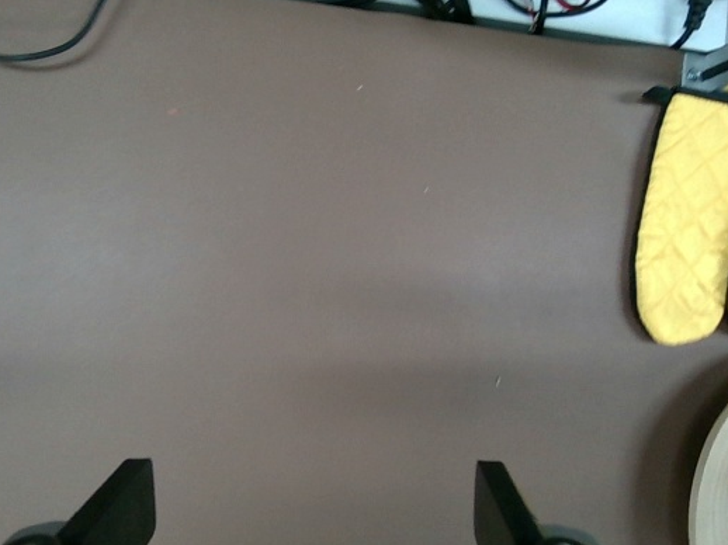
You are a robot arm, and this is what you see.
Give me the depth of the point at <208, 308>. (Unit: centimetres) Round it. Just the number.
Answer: 44
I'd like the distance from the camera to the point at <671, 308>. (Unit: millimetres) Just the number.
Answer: 500
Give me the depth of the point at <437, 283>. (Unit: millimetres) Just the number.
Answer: 476
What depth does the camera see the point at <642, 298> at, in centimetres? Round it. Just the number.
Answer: 50
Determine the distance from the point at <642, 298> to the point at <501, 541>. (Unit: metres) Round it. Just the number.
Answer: 0.44
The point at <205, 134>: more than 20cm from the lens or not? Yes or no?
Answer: Yes
